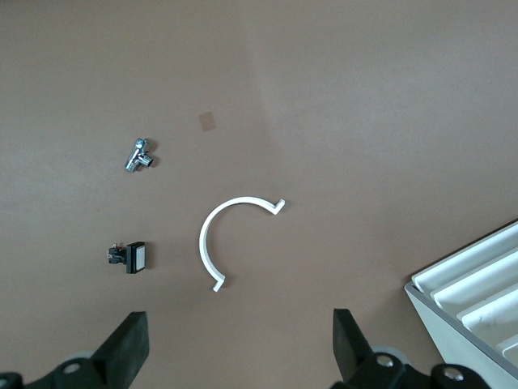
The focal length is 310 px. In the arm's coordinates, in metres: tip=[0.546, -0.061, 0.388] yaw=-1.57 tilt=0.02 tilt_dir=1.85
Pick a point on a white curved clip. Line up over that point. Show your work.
White curved clip: pixel (272, 208)
Where the gripper would land: (259, 212)
Gap right in the picture ~ 0.023 m
Gap up in the picture ~ 0.009 m
Picture right, in the arm's axes = (cos(yaw), sin(yaw)) = (cos(-1.57), sin(-1.57)) = (0.001, -1.000)
Picture up, in the arm's axes = (-sin(yaw), cos(yaw)) = (1.000, 0.001)
Move = gap right * picture right + gap up * picture up = 0.023 * (0.001, -1.000) + 0.009 * (1.000, 0.001) = (0.009, -0.023) m
Goal = tip + move = (0.546, -0.061) + (0.009, -0.023) = (0.555, -0.084) m
Distance to move = sqrt(0.009**2 + (-0.023)**2) = 0.025 m
Already lined up (within 0.02 m)? 0.025 >= 0.02, so no
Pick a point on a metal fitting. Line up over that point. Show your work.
Metal fitting: pixel (139, 157)
Where the gripper would land: (259, 212)
Gap right in the picture ~ -0.202 m
Gap up in the picture ~ 0.100 m
Picture right, in the arm's axes = (cos(yaw), sin(yaw)) = (cos(-1.57), sin(-1.57)) = (0.001, -1.000)
Picture up, in the arm's axes = (-sin(yaw), cos(yaw)) = (1.000, 0.001)
Move = gap right * picture right + gap up * picture up = -0.202 * (0.001, -1.000) + 0.100 * (1.000, 0.001) = (0.100, 0.202) m
Goal = tip + move = (0.546, -0.061) + (0.100, 0.202) = (0.646, 0.141) m
Distance to move = sqrt(0.100**2 + 0.202**2) = 0.225 m
Already lined up (within 0.02 m)? 0.225 >= 0.02, so no
